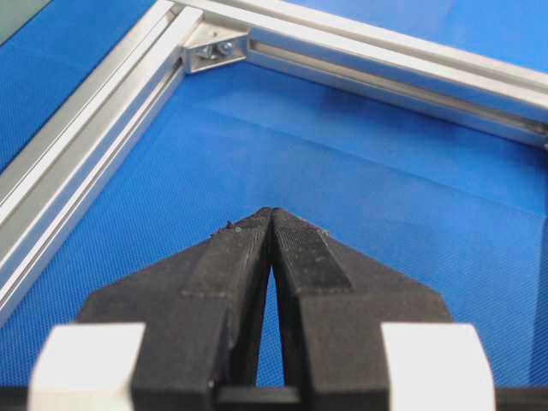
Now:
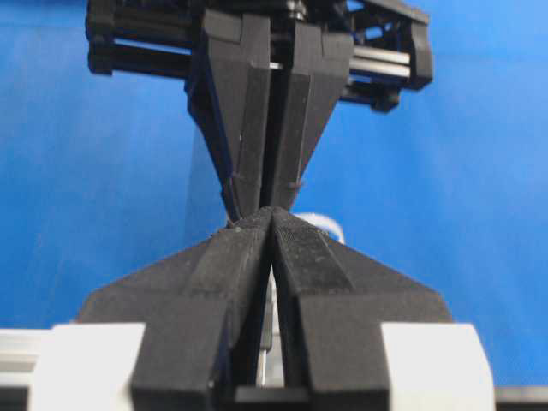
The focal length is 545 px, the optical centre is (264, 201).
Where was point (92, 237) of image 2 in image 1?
out of view
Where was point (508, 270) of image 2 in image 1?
out of view
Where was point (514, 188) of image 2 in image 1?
out of view
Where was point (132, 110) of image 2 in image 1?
hidden
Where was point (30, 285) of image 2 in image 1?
out of view
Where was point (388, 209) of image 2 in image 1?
out of view
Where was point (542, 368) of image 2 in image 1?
out of view
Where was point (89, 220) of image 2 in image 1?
out of view
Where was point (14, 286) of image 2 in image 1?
out of view
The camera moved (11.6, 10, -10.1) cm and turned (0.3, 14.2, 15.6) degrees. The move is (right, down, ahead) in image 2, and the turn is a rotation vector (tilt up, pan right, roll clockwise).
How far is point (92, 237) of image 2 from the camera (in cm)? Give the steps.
Match in image 1: out of view, so can't triangulate
Depth by eye ≈ 28.6 cm
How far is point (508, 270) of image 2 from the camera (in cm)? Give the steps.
Match in image 1: out of view, so can't triangulate
Depth by eye ≈ 29.4 cm
